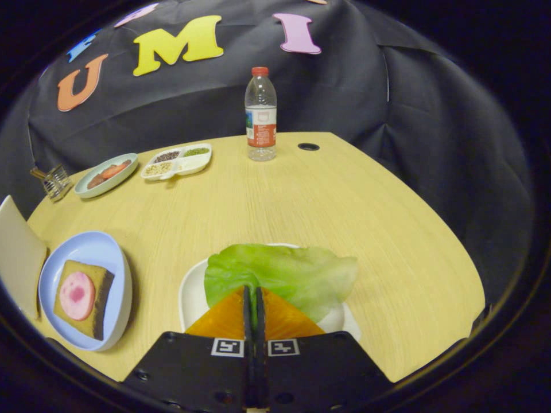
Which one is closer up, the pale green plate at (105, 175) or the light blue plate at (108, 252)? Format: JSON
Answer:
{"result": "light blue plate"}
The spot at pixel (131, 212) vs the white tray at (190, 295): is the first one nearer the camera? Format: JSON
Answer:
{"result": false}
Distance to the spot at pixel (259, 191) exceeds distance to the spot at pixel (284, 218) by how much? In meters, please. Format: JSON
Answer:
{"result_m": 0.050}
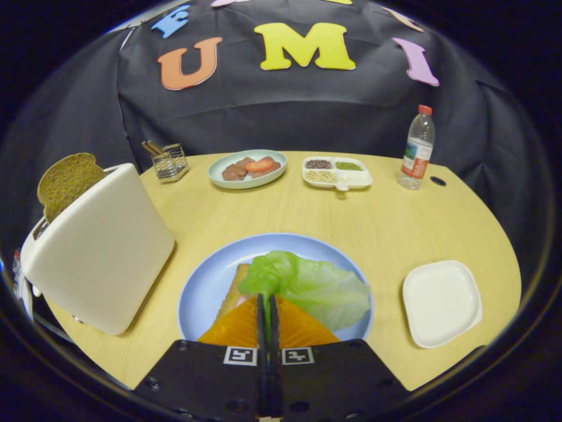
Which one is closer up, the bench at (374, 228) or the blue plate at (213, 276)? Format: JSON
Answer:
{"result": "blue plate"}
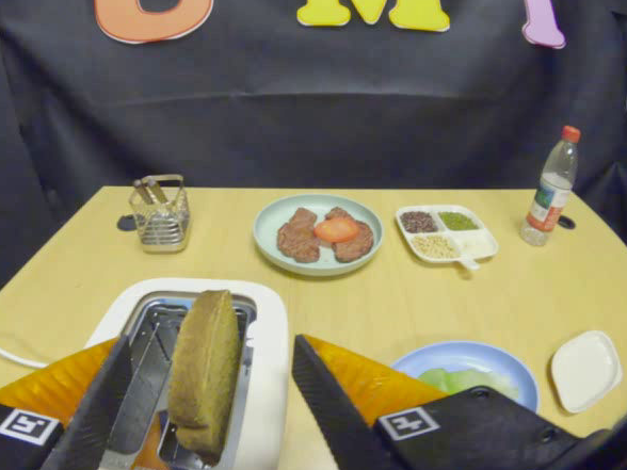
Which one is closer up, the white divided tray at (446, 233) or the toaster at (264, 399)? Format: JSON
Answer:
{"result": "toaster"}
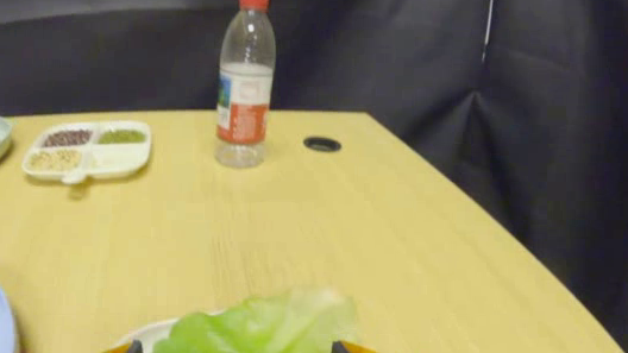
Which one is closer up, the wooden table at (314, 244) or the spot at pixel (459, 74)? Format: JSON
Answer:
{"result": "wooden table at (314, 244)"}
